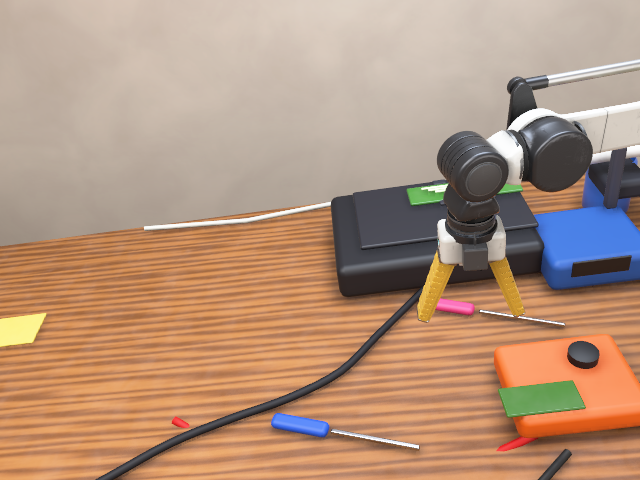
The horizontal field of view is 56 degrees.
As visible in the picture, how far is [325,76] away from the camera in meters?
2.234

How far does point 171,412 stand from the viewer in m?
1.178

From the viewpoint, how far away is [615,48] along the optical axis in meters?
2.209

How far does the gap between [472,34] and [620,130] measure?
149.0cm

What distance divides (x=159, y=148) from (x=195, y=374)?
1.355 m

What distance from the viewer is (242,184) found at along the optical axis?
2.492 meters

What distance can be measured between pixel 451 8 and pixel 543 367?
1.464 metres

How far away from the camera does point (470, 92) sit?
2290 mm

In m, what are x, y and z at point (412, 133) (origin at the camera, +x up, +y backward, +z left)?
(0.421, -2.382, -0.366)

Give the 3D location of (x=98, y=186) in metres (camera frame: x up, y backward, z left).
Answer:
(0.220, -2.474, 0.910)

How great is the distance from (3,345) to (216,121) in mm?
1209

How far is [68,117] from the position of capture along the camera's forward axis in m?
2.294

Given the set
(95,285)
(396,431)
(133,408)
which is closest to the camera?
(396,431)

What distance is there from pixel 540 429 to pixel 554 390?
0.235 ft

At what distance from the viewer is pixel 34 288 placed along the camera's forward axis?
1.573m

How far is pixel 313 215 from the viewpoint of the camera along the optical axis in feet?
5.478

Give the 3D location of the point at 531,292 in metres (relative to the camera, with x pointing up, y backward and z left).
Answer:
(-0.114, -1.308, -0.460)

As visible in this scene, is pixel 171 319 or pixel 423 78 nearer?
pixel 171 319

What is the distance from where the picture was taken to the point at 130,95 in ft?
7.385

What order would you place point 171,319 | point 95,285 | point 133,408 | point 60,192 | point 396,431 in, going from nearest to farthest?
point 396,431 → point 133,408 → point 171,319 → point 95,285 → point 60,192

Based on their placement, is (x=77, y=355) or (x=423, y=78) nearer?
(x=77, y=355)

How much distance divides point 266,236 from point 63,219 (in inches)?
52.74
